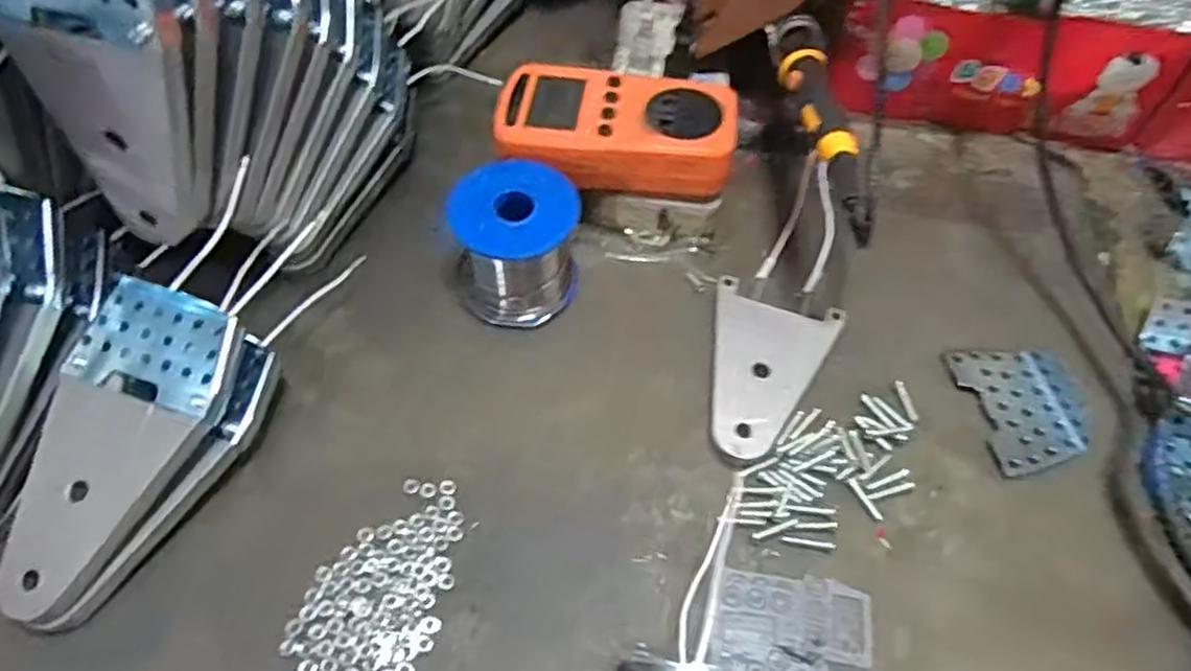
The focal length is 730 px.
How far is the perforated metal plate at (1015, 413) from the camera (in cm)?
37.3
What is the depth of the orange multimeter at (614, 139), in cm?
40.0
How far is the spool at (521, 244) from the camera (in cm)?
38.6
